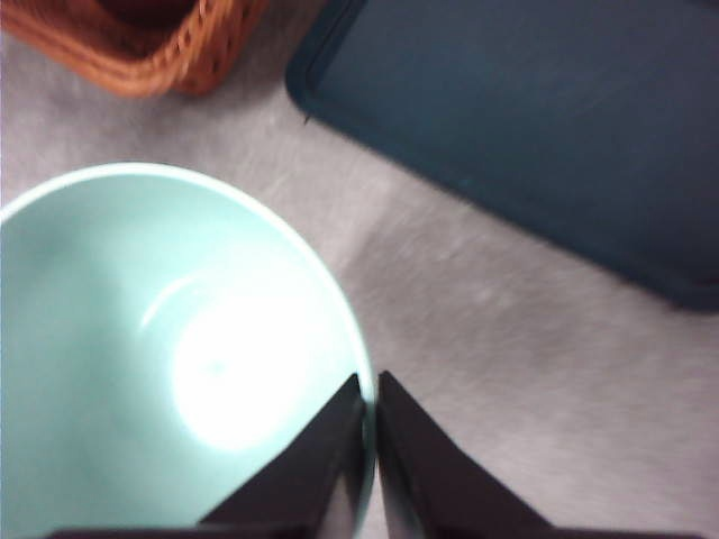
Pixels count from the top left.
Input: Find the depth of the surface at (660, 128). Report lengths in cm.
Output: 25.2
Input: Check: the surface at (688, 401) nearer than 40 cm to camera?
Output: Yes.
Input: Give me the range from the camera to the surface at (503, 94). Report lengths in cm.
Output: 27.2
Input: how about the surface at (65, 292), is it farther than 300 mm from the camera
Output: No.
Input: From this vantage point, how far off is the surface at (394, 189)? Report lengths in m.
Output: 0.276
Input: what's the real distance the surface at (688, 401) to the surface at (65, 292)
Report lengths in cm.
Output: 25.1
